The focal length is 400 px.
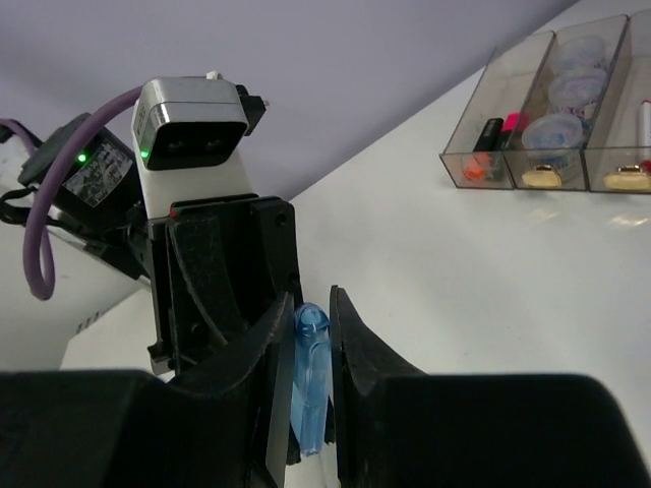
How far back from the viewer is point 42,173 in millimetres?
221

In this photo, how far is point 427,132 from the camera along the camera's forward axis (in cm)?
64.1

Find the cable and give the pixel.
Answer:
(40, 245)

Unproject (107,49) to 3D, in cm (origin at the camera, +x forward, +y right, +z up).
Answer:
(55.5, -30.8, 27.7)

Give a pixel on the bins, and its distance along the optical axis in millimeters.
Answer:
(498,92), 592 millimeters

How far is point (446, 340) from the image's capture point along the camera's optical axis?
0.427 m

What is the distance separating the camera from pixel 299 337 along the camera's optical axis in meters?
0.144

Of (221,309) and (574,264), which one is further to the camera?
(574,264)

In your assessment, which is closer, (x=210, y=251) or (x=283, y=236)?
(x=210, y=251)

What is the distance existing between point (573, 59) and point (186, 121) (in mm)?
507

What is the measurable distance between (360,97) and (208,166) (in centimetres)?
52.5

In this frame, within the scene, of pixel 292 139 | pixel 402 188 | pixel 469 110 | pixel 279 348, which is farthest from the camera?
pixel 292 139

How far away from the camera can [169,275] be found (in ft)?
0.668

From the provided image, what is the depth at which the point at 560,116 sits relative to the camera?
435mm

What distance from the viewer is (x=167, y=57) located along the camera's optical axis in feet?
1.898

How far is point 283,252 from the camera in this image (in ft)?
0.712

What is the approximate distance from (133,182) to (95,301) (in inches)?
30.95

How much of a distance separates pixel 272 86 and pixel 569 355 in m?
0.543

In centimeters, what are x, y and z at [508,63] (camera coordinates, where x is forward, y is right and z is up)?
(59.9, 27.1, 27.6)
